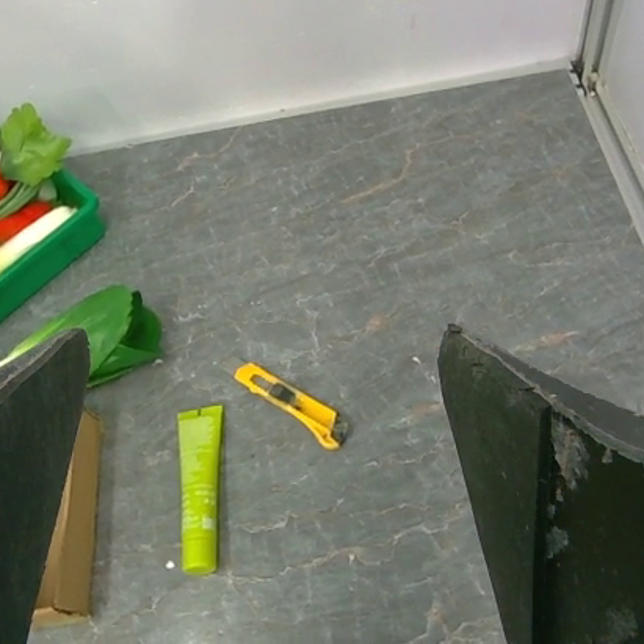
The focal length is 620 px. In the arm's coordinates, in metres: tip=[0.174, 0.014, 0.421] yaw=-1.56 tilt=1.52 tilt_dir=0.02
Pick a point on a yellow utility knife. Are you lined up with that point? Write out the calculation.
Yellow utility knife: at (325, 423)
Where the gripper would land, going straight down: (401, 596)
Offset right in the image ~ -0.049 m
Offset up in the image ~ 0.144 m
Image right, in the arm's axes = (cos(yaw), sin(yaw)) = (cos(-1.56), sin(-1.56)) = (0.011, -1.000)
Image up, in the arm's axes = (-sin(yaw), cos(yaw)) = (1.000, 0.011)
Move = offset right * image right + offset up * image up = -0.049 * (0.011, -1.000) + 0.144 * (1.000, 0.011) = (0.143, 0.051) m
Goal = tip + move = (0.174, 0.014) + (0.143, 0.051) = (0.317, 0.065) m
Length of the move = sqrt(0.143**2 + 0.051**2) = 0.152 m
Lined up (within 0.02 m)? 0.152 >= 0.02, so no
